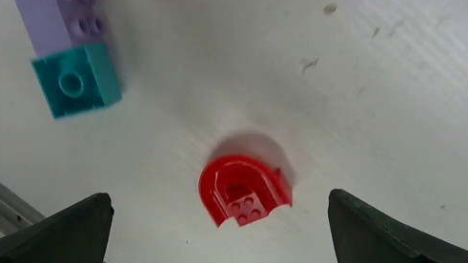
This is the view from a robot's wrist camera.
If a card slides sideways across the lens and the red lego located at [240, 188] is still visible after the joined lilac-and-teal lego located at [79, 81] is hidden, which side did the card come from, left or right?
A) left
B) right
-> A) left
When listing objects in order starting from the image's right edge, does the joined lilac brick located at [55, 5] come after or before the gripper?
A) before
B) after
-> B) after
Turned upside down by a half turn, would the image show the joined lilac brick located at [55, 5] in its right half?
A) yes
B) no
-> A) yes
Which is horizontally closer to the image's left edge, the joined lilac-and-teal lego located at [79, 81] or the red lego located at [240, 188]?
A) the red lego
B) the joined lilac-and-teal lego
-> B) the joined lilac-and-teal lego
